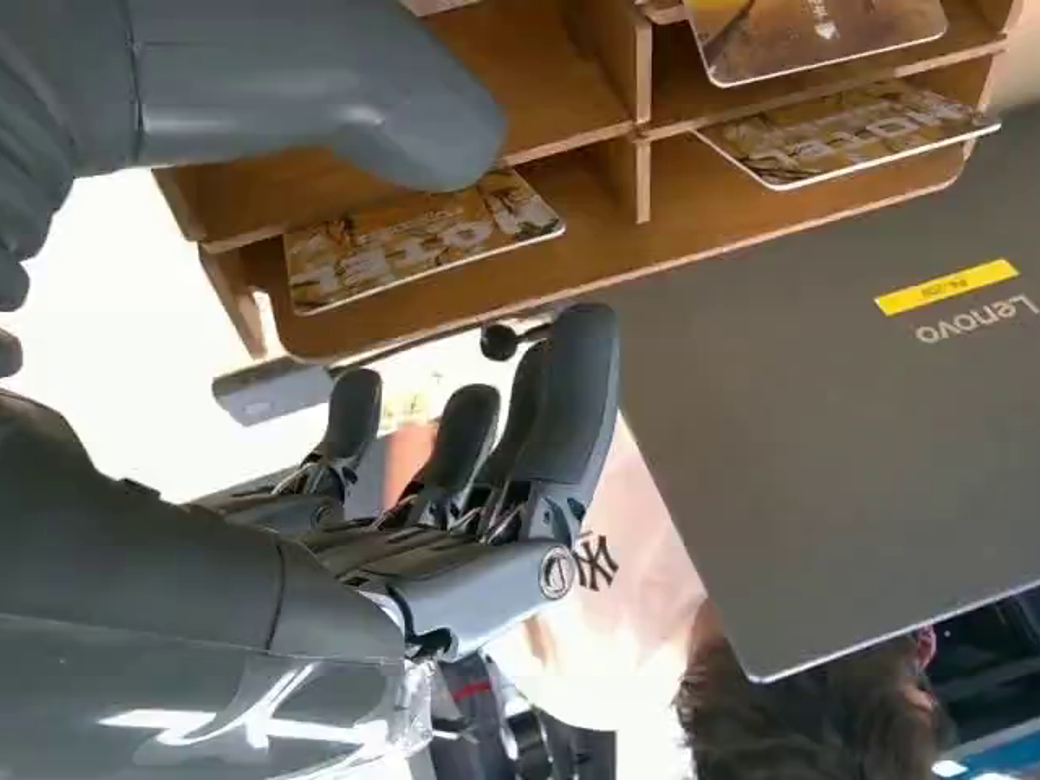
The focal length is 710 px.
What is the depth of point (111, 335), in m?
0.371
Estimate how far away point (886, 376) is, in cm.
32.7
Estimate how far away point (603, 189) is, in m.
0.198
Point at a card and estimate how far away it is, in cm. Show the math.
Position in the image: (413, 236)
Opposite edges: (290, 275), (542, 198)
Size in the image = sqrt((542 - 290)^2 + (275 - 198)^2) = 264 px
Real size ≈ 6.0 cm
Depth = focal length * real size / size in the image = 710 * 6.0 / 264 = 16.1 cm
